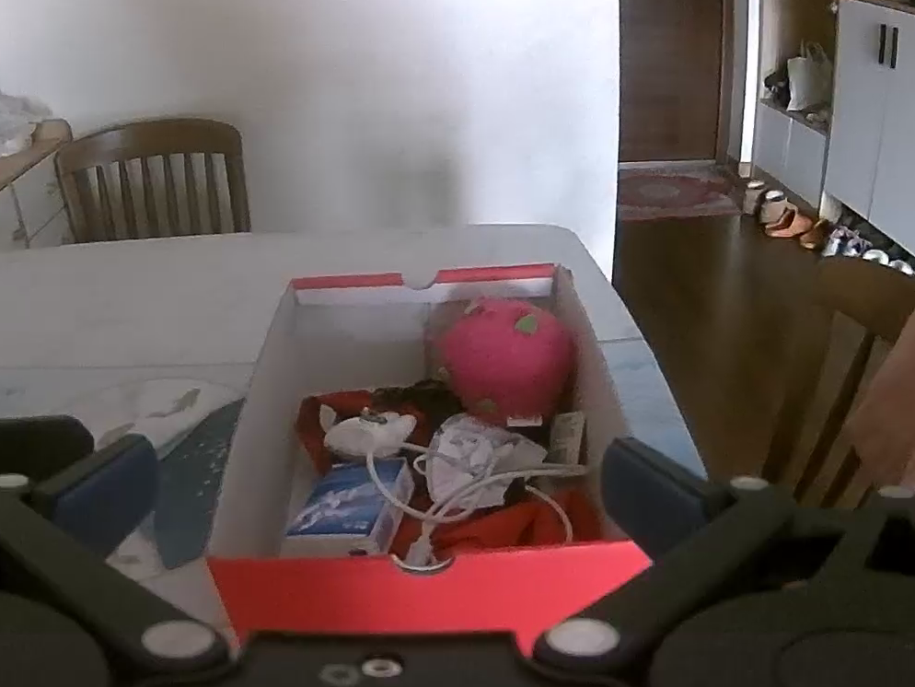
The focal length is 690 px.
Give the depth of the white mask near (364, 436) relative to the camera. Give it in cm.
41.5
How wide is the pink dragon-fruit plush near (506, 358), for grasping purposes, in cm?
9.6
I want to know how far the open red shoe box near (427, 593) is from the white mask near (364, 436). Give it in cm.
13.8
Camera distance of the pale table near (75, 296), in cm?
77.0
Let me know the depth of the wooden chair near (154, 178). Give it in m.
1.483
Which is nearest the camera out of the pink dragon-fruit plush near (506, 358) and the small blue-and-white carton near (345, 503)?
small blue-and-white carton
